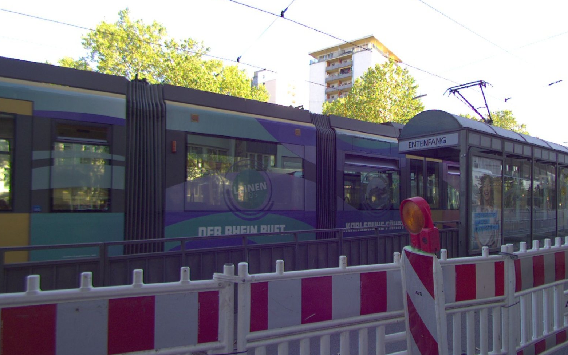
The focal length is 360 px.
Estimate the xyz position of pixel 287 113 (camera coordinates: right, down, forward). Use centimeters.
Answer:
(8, -124, 728)

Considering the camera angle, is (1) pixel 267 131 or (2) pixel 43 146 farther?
(1) pixel 267 131

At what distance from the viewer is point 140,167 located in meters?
5.72

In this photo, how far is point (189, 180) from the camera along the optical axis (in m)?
6.07

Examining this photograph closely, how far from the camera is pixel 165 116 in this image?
233 inches

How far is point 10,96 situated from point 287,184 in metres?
4.30

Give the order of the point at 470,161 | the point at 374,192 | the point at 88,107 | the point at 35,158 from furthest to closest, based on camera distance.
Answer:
the point at 374,192
the point at 470,161
the point at 88,107
the point at 35,158

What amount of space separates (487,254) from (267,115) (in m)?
5.12

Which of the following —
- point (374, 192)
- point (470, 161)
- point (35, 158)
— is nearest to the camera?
point (35, 158)

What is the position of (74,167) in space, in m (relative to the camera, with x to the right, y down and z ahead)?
(-2.94, -0.13, 5.32)

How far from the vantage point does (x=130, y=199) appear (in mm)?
5708

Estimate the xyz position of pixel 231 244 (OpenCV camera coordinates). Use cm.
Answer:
(-90, 112, 626)

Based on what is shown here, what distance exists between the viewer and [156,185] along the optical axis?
5.81m

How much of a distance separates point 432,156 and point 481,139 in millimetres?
1933

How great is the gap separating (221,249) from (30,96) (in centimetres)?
337

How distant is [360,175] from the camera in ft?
26.2

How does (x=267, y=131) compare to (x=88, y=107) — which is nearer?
(x=88, y=107)

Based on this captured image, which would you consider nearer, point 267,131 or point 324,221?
point 267,131

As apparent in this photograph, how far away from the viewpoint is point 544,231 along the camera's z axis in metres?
3.12

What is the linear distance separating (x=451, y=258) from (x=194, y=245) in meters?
4.52

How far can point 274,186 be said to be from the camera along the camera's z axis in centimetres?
686

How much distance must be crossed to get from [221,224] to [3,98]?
3361 mm

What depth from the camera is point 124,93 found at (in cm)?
594
